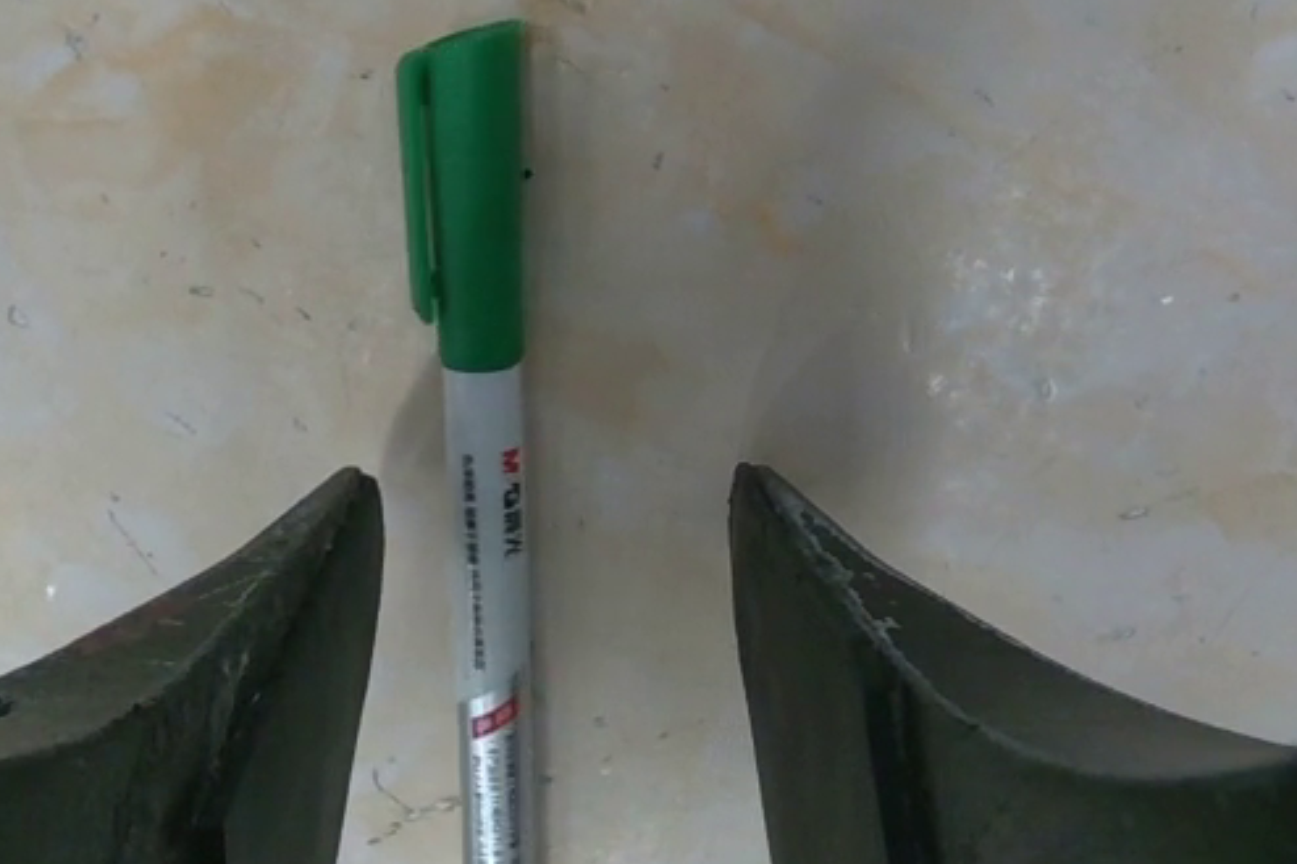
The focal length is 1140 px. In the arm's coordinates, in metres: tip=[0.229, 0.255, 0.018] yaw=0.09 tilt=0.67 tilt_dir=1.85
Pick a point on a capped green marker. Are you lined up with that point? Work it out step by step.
Capped green marker: pixel (489, 405)
Going straight down, the gripper lands at: (565, 475)
Offset right in the picture ~ -0.008 m
Offset up in the picture ~ 0.012 m
Picture right, in the arm's axes = (cos(yaw), sin(yaw)) = (cos(0.09), sin(0.09)) = (0.996, 0.090)
Picture up, in the arm's axes = (-sin(yaw), cos(yaw)) = (-0.090, 0.996)
Move = offset right * picture right + offset up * picture up = -0.008 * (0.996, 0.090) + 0.012 * (-0.090, 0.996) = (-0.009, 0.011) m
New position = tip + move = (0.229, 0.255) + (-0.009, 0.011) = (0.220, 0.266) m
Distance to move = sqrt((-0.009)**2 + 0.011**2) = 0.014 m
Lined up (within 0.02 m)? 0.014 < 0.02, so yes
